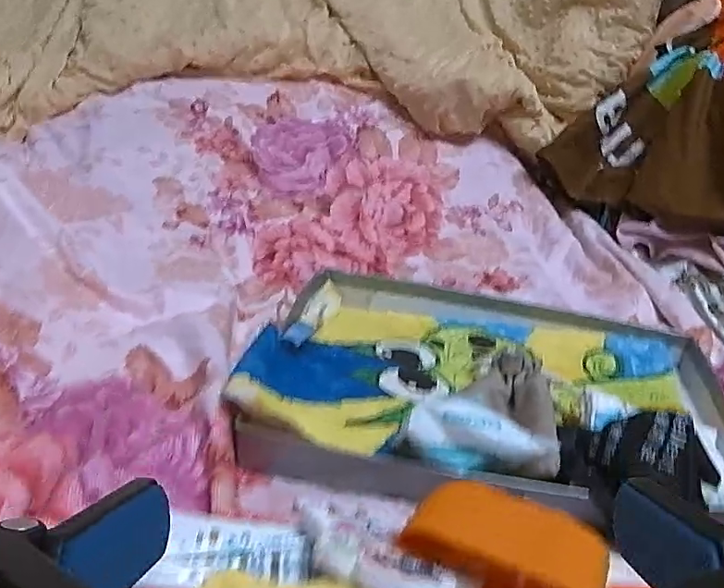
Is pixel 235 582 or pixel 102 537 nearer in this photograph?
pixel 102 537

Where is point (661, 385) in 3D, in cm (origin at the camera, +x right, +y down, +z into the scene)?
(26.1, 7.8, 56.2)

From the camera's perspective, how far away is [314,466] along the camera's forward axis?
1.321ft

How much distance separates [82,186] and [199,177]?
4.92 inches

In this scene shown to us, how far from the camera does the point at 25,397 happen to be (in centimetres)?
37.1

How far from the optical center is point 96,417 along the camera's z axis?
375mm

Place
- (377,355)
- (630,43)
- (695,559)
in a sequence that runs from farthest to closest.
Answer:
(630,43), (377,355), (695,559)

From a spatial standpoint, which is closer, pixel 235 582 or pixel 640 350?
pixel 235 582

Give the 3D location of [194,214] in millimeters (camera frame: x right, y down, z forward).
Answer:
(-168, -79, 678)

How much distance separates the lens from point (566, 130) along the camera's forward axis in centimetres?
80.7

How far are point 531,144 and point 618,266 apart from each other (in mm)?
204

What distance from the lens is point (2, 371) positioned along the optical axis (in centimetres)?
37.1

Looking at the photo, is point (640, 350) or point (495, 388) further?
point (640, 350)

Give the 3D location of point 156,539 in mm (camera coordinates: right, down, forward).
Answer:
(-41, 48, 126)

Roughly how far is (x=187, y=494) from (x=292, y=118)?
1.730 feet

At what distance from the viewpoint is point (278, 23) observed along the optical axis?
0.824 metres

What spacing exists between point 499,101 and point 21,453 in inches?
26.78

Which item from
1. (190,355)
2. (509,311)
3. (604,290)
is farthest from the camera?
(604,290)

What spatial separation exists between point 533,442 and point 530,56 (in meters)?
0.684

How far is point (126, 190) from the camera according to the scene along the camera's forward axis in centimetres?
65.7

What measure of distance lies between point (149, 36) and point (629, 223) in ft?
2.009

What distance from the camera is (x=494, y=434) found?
1.264ft

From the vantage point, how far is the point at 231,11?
0.808 meters
